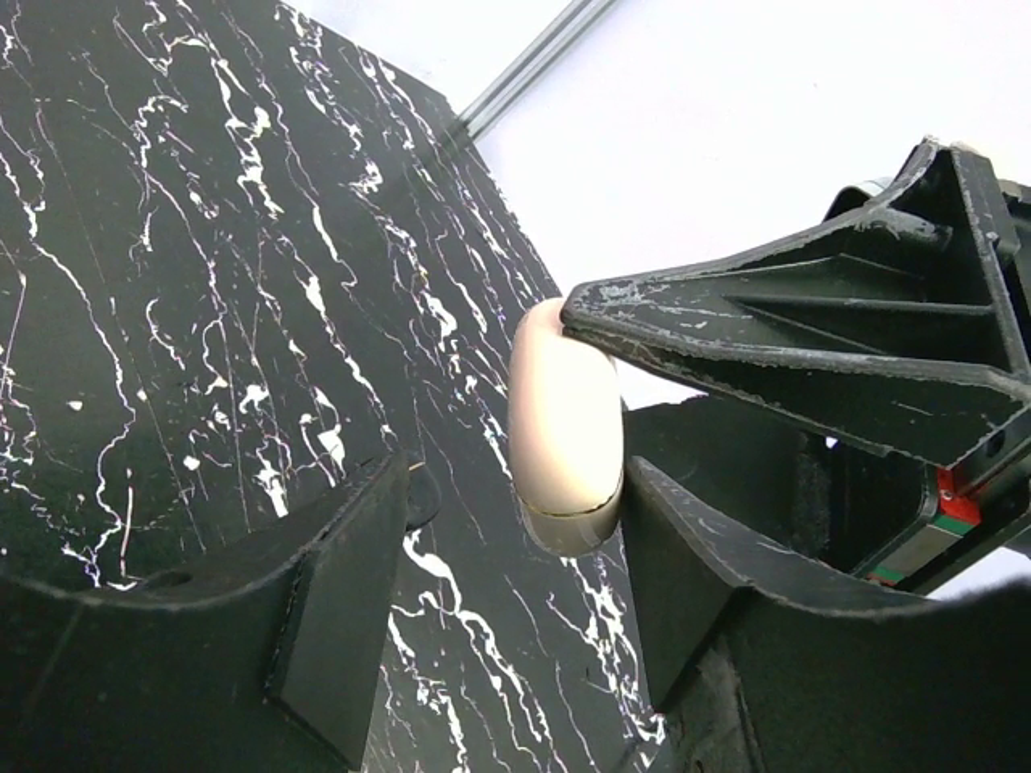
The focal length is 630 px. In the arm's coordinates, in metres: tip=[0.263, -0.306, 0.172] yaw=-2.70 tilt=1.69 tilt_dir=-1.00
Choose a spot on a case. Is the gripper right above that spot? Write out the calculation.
Case: pixel (564, 427)
Where the gripper would land: (509, 473)
Offset right in the image ≈ -0.015 m, ignoring height (the point only appears right of the landing spot because of the viewpoint)
Offset up in the image ≈ -0.017 m, ignoring height (the point only appears above the landing spot because of the viewpoint)
Image right, in the arm's axes = (cos(yaw), sin(yaw)) = (cos(-2.70), sin(-2.70)) = (-0.904, -0.427)
Image up, in the arm's axes = (-sin(yaw), cos(yaw)) = (0.427, -0.904)
Move = offset right × image right + offset up × image up = -0.015 × (-0.904, -0.427) + (-0.017) × (0.427, -0.904) = (0.006, 0.022) m
Goal = tip + move = (0.263, -0.306) + (0.006, 0.022) = (0.269, -0.284) m
Length of the move = √(0.006² + 0.022²) = 0.023 m
Lined up (within 0.02 m)? 0.023 ≥ 0.02, so no
